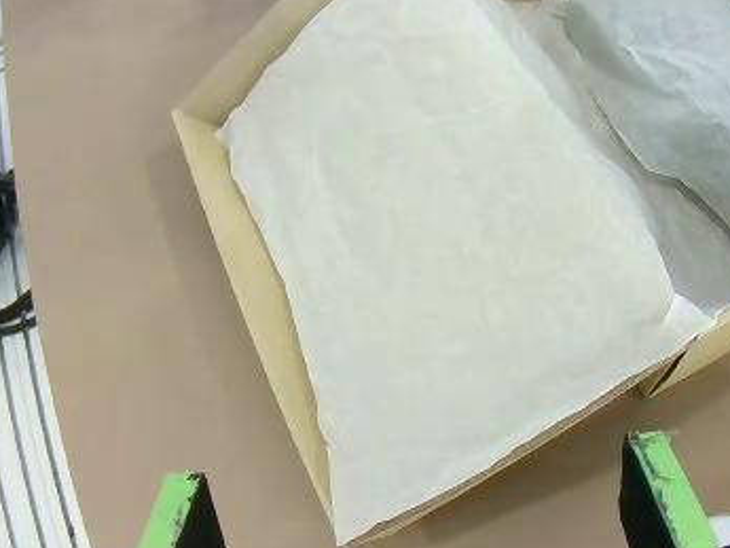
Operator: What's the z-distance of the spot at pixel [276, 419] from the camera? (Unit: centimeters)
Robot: approx. 48.2 cm
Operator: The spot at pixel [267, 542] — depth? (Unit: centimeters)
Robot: approx. 44.9 cm
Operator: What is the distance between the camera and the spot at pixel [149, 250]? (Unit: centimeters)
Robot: approx. 54.8 cm
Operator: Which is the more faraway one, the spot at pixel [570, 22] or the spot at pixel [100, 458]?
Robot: the spot at pixel [570, 22]
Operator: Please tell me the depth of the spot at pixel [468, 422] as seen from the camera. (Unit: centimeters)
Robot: approx. 39.8 cm
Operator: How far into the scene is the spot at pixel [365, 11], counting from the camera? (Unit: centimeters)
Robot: approx. 49.0 cm
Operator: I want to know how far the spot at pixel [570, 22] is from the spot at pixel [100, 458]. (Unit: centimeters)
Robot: approx. 47.1 cm
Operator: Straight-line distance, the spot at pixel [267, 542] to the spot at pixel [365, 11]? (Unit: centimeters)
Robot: approx. 34.7 cm
